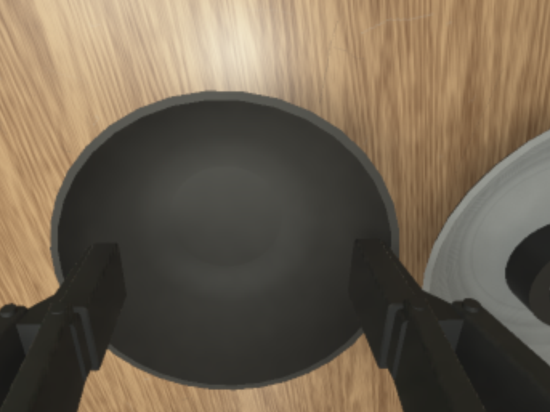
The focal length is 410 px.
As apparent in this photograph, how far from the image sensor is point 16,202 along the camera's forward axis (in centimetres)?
18.8

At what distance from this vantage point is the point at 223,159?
0.184 metres

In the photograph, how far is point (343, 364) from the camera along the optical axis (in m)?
0.249

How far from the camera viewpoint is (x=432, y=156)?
0.197 m

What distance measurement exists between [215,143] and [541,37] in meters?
0.138

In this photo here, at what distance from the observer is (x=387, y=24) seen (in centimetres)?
17.0

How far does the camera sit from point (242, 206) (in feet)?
0.640

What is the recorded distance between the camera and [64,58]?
0.535ft

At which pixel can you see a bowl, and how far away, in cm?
(226,236), 20.1 cm

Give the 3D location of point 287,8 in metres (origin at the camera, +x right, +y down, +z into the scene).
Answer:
(0.004, -0.079, 0.164)

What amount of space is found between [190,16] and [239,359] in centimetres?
15.5

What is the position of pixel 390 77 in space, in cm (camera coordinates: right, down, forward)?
(4.7, -5.4, 18.0)

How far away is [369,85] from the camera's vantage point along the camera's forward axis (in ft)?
0.591
